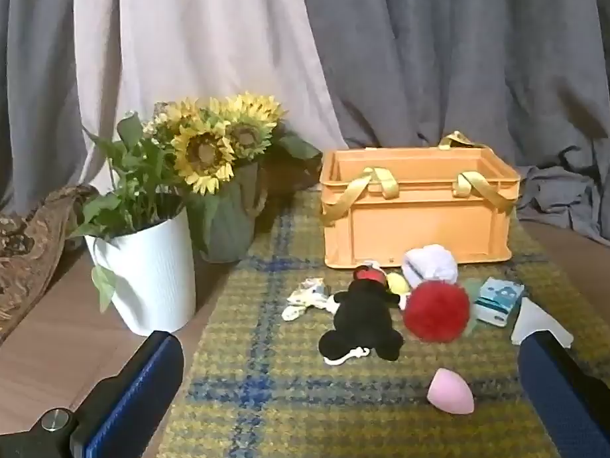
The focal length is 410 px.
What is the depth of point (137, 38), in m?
0.613
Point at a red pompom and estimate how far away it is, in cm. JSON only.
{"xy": [437, 311], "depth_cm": 43.6}
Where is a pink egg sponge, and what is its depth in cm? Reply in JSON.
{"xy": [450, 392], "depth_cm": 34.6}
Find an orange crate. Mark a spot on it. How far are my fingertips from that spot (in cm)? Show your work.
Where the fingertips would meet: pixel (349, 323), depth ~ 13.1 cm
Orange crate: pixel (419, 208), depth ~ 57.2 cm
Ahead = object depth - fingertip depth = 57.2 - 13.1 = 44.1 cm
Right of the fingertips ~ 9.8 cm
Down from the fingertips ~ -4.6 cm
Total distance = sqrt(ahead**2 + right**2 + down**2) = sqrt(44.1**2 + 9.8**2 + (-4.6)**2) = 45.4 cm
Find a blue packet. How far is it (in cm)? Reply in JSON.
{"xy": [496, 301], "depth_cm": 46.9}
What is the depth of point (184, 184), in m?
0.516
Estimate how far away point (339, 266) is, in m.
0.597
